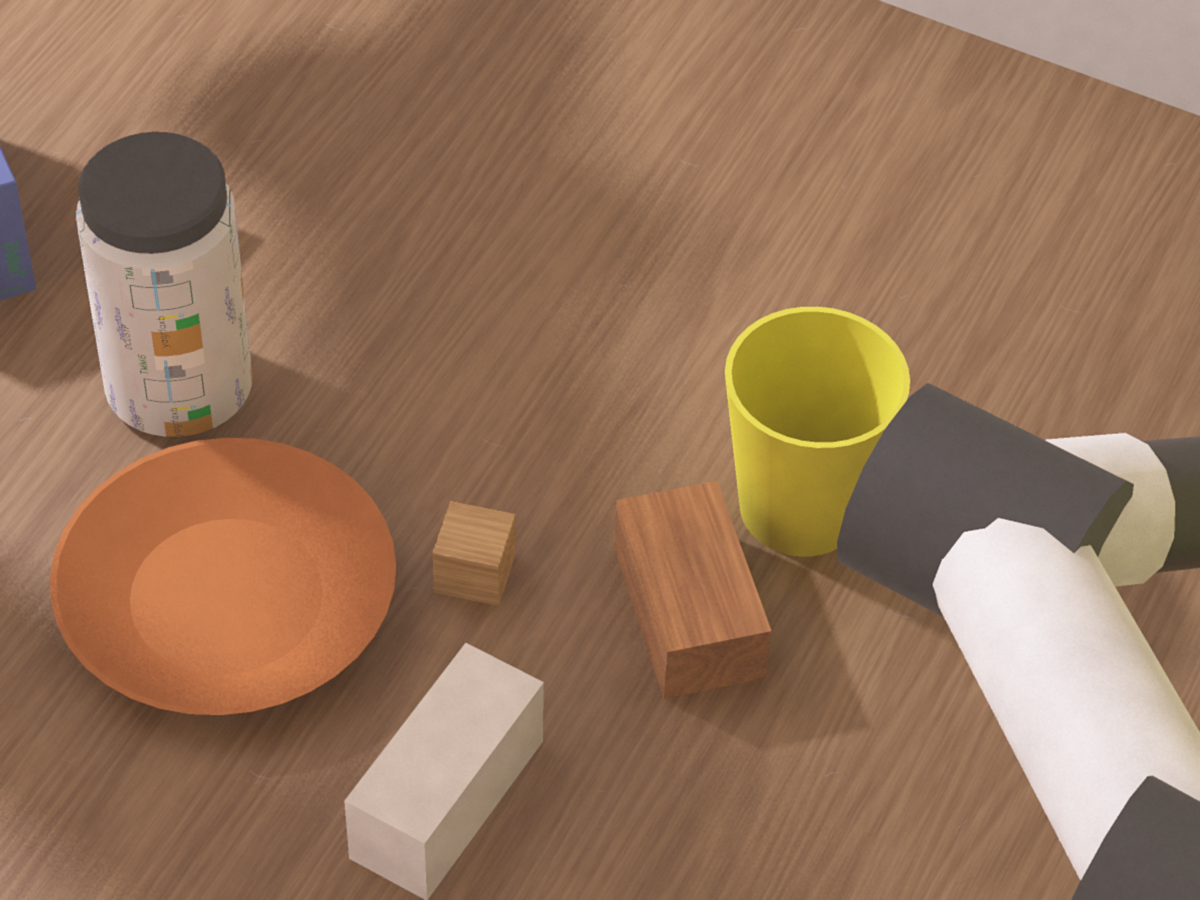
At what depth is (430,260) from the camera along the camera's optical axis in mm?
1539

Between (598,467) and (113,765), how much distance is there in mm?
281

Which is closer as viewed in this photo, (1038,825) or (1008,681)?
(1008,681)

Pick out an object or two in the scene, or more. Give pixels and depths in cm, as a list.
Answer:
- jar (165, 283): 136.8 cm
- plate (222, 576): 140.4 cm

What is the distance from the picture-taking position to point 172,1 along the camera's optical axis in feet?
5.437

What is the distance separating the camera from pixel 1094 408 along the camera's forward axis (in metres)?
1.487

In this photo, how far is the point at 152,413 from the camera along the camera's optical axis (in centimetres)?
144.1

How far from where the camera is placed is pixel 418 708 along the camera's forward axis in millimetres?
1307

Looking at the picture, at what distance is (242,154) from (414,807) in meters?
0.453

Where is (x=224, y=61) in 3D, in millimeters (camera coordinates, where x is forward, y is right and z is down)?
(1628, -206, -213)

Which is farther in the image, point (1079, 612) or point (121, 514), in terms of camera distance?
point (121, 514)

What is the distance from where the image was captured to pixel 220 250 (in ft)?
4.511

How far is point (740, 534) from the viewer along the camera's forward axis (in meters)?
1.432

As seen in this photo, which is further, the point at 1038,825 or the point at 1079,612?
the point at 1038,825

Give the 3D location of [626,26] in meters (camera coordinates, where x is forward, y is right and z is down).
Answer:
(1.653, 0.015, -0.236)

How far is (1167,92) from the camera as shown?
1.619 metres

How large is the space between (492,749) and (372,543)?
149 millimetres

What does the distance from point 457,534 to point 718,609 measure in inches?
5.08
